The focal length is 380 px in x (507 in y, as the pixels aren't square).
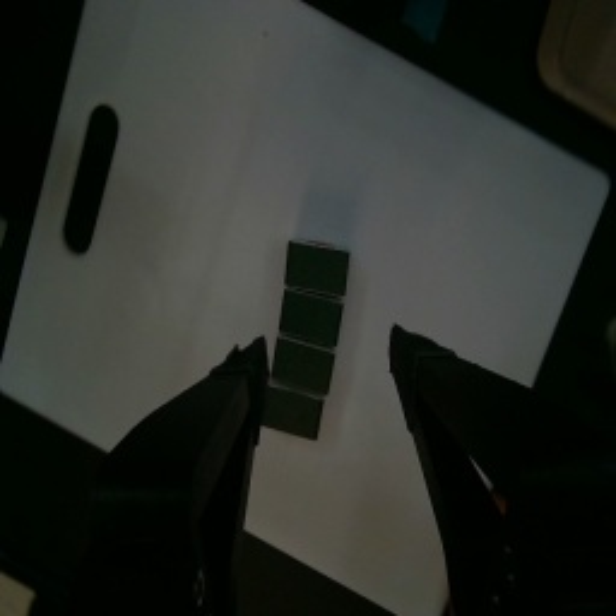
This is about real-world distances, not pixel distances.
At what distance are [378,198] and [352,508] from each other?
16.9cm

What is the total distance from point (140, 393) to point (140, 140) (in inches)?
5.42

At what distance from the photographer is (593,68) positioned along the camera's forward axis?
0.24m

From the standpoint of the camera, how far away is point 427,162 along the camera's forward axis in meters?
0.25

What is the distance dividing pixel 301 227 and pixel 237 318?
0.07m

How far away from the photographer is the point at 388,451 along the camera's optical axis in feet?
0.89

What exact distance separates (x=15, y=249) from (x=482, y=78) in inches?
13.54

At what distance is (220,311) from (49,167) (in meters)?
0.15

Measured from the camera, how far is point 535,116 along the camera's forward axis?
0.809 feet

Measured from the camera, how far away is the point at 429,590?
0.28m

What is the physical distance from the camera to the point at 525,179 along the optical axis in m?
0.25

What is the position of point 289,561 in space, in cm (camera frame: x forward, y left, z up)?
(28.5, 1.6, -14.4)

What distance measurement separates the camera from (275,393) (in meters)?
0.26

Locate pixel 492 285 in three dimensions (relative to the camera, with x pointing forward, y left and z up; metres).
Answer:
(0.258, -0.125, 0.012)

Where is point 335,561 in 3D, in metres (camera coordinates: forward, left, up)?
(0.282, -0.019, -0.143)

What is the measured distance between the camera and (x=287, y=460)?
0.910 ft

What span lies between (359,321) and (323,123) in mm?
104

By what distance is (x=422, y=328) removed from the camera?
263mm
